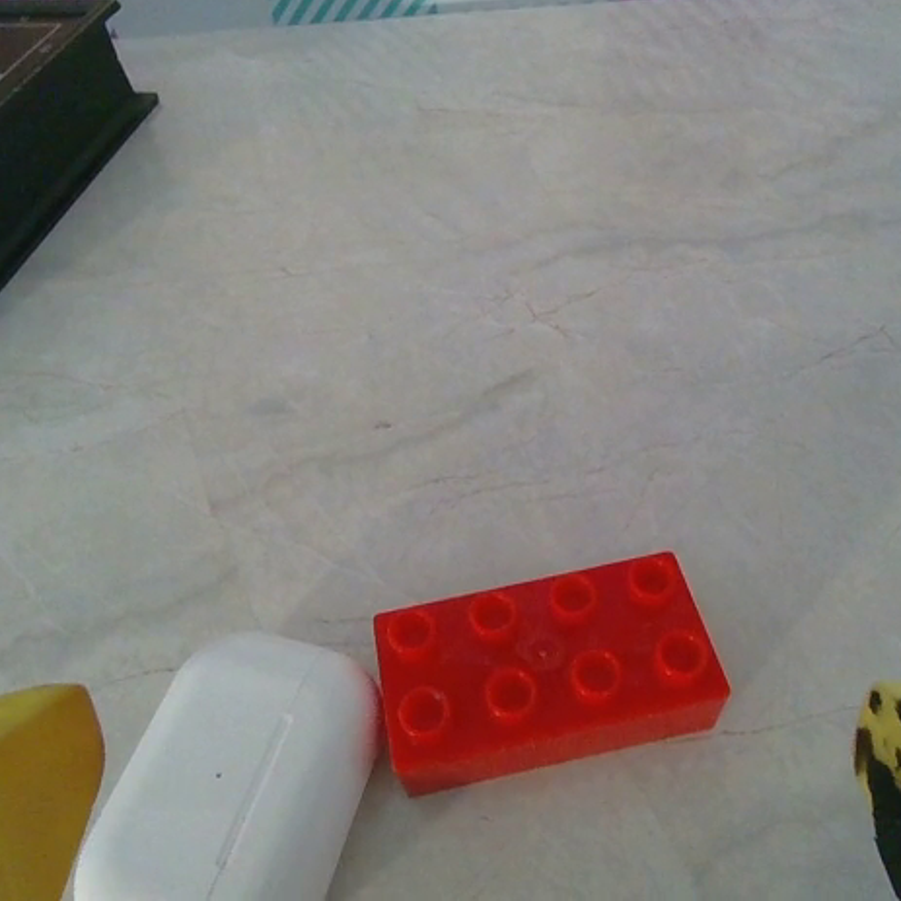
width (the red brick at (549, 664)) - 3.4 centimeters
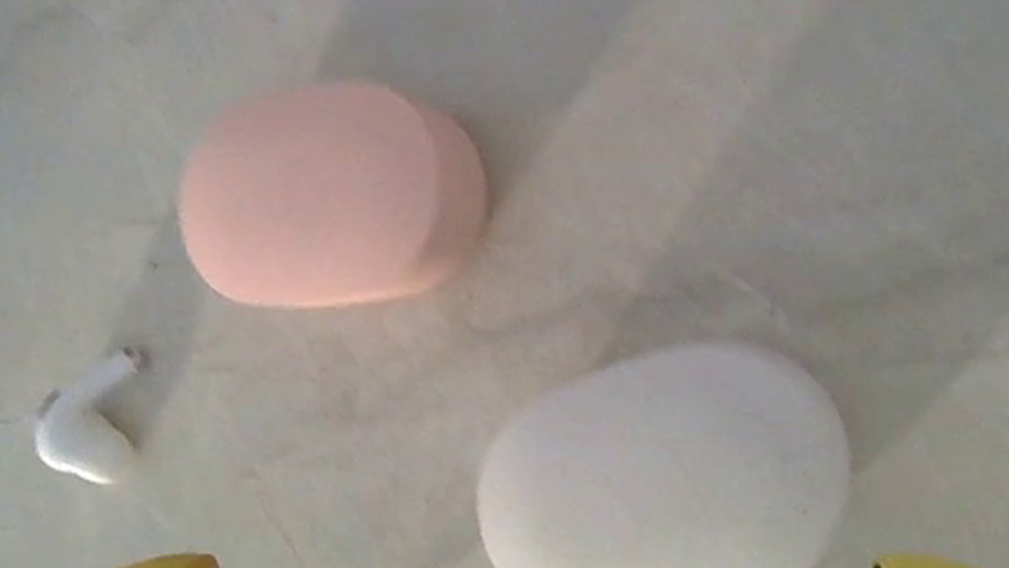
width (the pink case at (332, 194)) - 4.1 centimeters
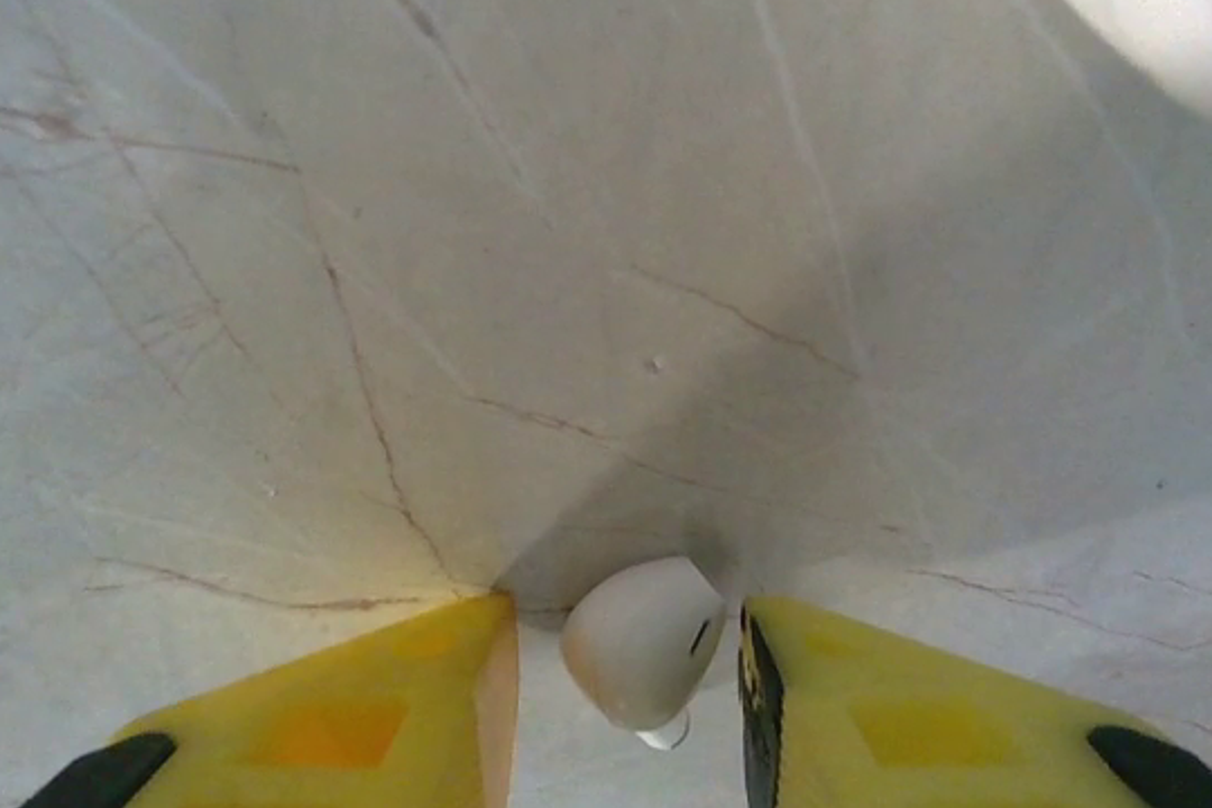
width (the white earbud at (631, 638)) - 1.4 centimeters
